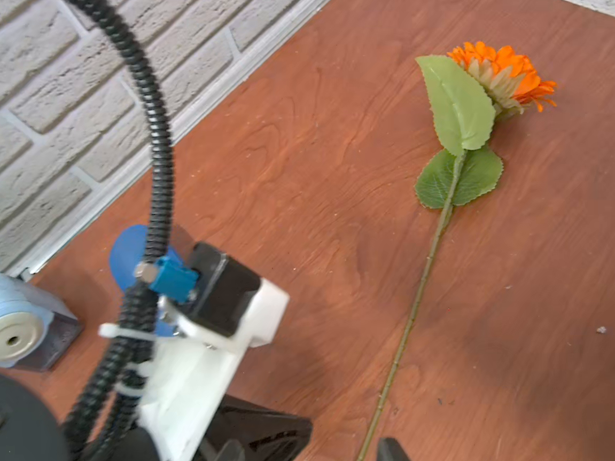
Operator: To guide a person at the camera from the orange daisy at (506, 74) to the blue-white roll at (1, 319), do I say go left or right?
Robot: left
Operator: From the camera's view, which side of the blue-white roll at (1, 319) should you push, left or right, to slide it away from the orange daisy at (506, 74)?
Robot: right
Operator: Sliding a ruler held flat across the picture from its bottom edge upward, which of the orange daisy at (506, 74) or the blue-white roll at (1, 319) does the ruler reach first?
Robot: the blue-white roll
